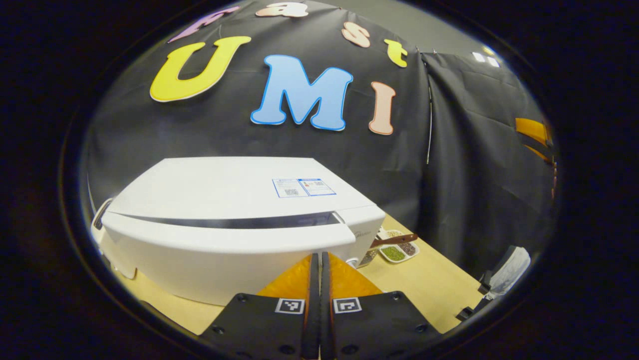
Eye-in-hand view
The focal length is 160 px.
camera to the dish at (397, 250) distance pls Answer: 46.8 centimeters
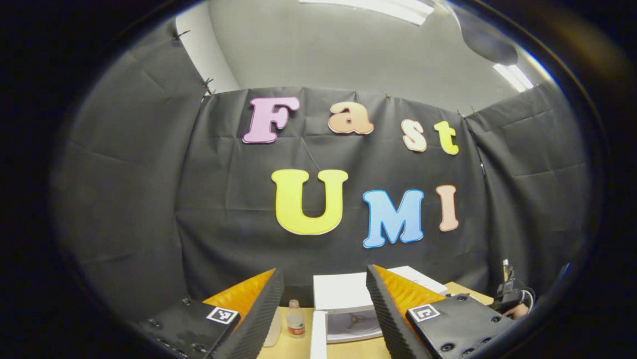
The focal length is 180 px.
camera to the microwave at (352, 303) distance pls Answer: 39.3 centimeters
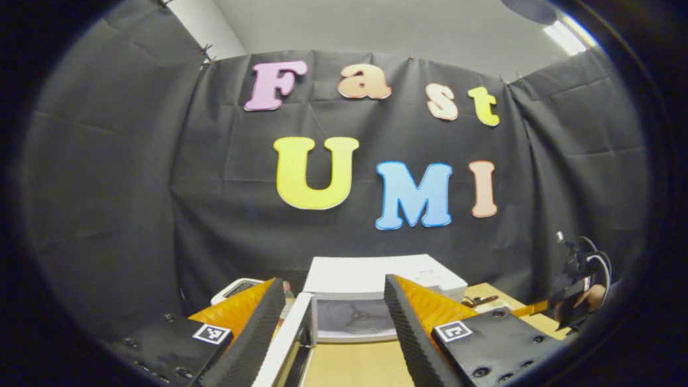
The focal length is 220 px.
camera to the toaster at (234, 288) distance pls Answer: 54.3 centimeters
